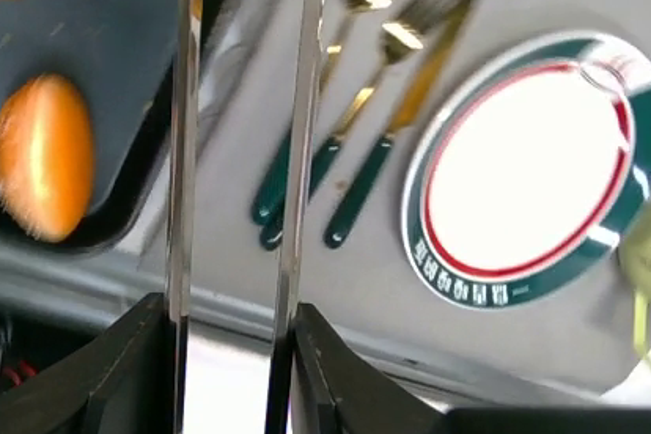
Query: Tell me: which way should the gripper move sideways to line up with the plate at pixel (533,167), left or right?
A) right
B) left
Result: A)
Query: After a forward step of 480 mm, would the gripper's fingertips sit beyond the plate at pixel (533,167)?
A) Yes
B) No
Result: A)
